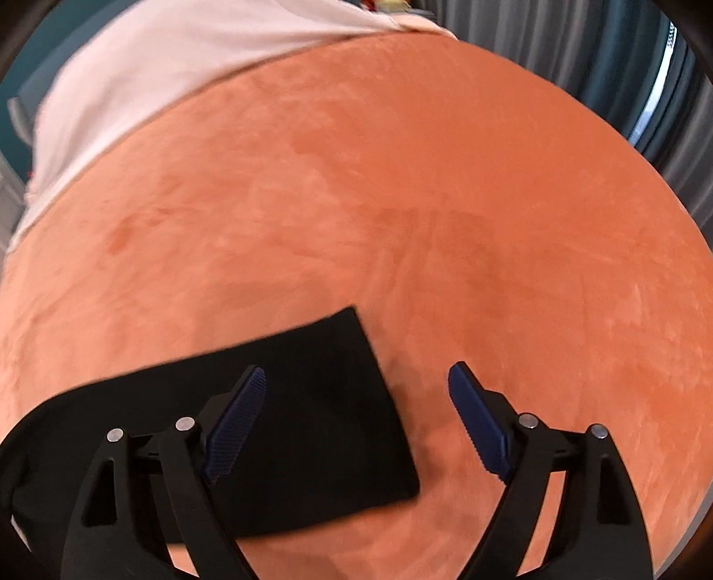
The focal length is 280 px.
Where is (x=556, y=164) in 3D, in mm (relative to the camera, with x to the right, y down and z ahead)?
(226, -141, 228)

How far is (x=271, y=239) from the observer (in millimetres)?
204

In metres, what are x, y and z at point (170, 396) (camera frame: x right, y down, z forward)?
(-0.126, 0.072, 0.146)

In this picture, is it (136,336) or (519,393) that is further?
(136,336)

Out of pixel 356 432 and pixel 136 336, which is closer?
pixel 356 432

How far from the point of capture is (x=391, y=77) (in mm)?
344

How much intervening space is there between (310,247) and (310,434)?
0.414 ft

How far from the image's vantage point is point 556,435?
0.062 metres

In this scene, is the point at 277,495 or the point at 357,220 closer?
the point at 277,495

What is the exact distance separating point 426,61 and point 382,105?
0.835ft

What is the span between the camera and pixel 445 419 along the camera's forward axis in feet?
0.448

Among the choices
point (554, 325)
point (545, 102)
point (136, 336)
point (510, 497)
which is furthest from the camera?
point (545, 102)

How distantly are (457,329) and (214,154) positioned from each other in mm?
327

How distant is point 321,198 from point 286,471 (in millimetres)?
200

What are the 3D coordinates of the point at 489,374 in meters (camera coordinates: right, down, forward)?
(0.079, 0.050, 0.145)

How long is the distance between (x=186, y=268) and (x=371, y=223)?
0.513ft

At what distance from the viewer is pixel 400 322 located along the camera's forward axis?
16.5cm

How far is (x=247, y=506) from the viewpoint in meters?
0.117

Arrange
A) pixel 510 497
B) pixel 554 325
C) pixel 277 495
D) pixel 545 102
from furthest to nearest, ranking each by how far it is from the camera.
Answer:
pixel 545 102 → pixel 554 325 → pixel 277 495 → pixel 510 497

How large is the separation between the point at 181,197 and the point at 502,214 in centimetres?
31.5

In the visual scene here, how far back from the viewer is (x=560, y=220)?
0.192 meters

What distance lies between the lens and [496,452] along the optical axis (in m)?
0.065

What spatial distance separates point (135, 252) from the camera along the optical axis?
0.217 m
